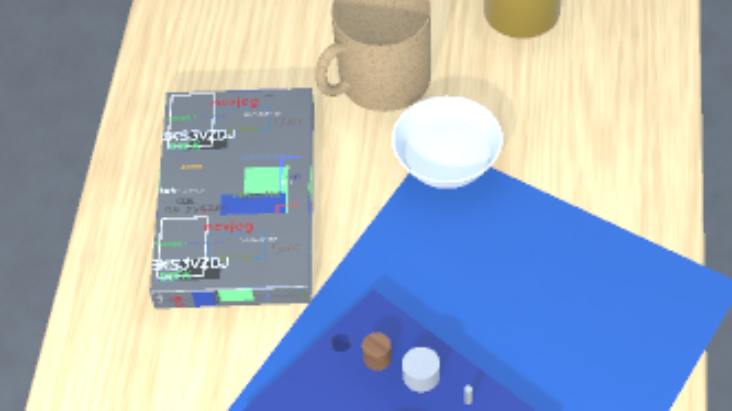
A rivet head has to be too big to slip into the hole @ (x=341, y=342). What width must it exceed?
0.017 m

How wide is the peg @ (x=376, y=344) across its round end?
0.022 m

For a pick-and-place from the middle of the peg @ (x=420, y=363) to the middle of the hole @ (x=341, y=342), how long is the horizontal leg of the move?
0.070 m

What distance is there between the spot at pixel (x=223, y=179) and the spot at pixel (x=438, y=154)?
0.185 m

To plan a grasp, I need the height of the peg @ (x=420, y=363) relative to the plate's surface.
0.020 m

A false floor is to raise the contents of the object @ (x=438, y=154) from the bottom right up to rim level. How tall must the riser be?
0.018 m

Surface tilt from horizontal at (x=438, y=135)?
0 deg

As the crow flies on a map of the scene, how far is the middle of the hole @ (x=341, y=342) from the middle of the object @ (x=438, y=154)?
0.216 m

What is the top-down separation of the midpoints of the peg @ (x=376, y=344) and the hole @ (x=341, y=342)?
0.032 m

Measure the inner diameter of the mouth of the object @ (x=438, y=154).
0.090 m

